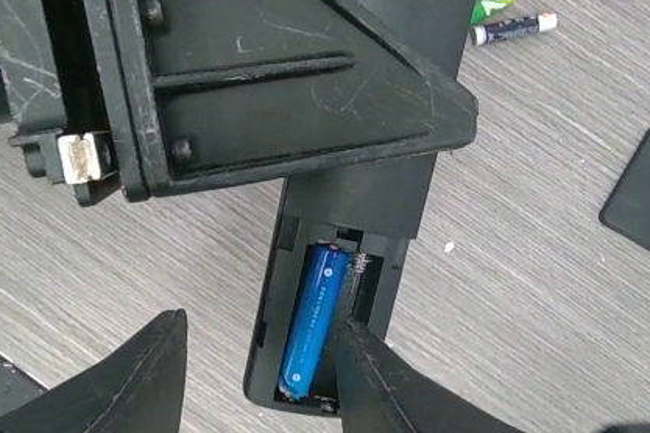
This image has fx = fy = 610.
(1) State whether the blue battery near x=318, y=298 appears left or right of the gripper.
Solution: right
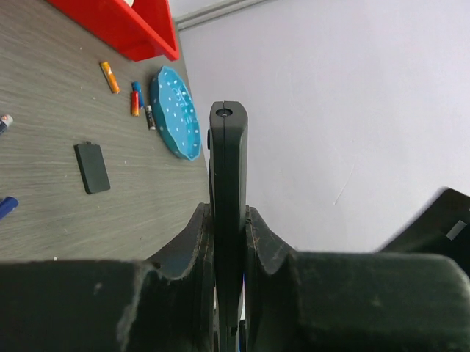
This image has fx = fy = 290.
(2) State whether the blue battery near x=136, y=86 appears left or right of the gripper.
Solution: left
